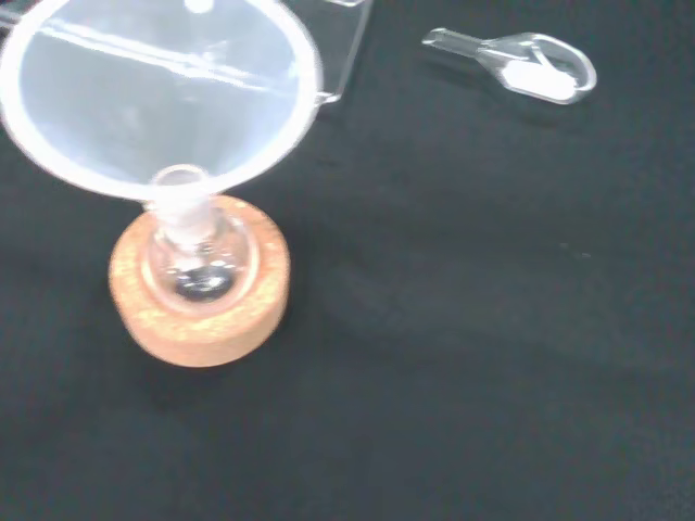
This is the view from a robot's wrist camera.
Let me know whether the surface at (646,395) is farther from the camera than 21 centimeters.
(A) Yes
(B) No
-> (A)
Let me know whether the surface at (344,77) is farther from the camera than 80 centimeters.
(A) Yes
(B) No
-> (B)
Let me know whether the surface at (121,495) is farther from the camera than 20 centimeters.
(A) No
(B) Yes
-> (B)
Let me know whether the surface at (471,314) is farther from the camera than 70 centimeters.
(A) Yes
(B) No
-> (B)
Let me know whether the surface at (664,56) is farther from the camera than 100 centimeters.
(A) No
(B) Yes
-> (A)
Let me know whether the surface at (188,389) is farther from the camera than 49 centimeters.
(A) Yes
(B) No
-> (B)
